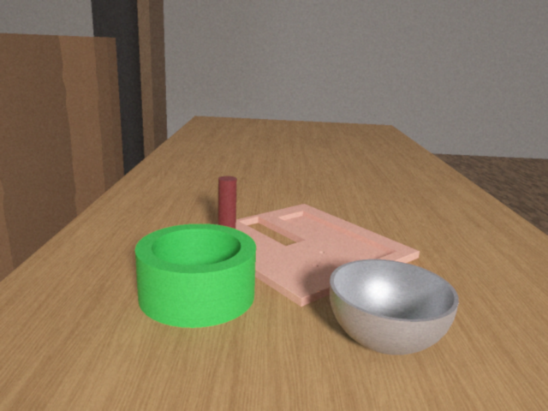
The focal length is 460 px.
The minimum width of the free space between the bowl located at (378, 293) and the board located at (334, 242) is 1.4 inches.
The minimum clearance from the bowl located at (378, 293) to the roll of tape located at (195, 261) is 2.7 inches.
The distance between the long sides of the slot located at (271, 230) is 1.2 inches.
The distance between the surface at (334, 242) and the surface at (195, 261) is 6.7 inches.
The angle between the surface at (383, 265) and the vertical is 3°.
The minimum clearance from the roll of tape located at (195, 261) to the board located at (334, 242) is 0.5 inches.
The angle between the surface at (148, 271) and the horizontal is 90°.
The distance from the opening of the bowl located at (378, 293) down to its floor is 1.7 inches.
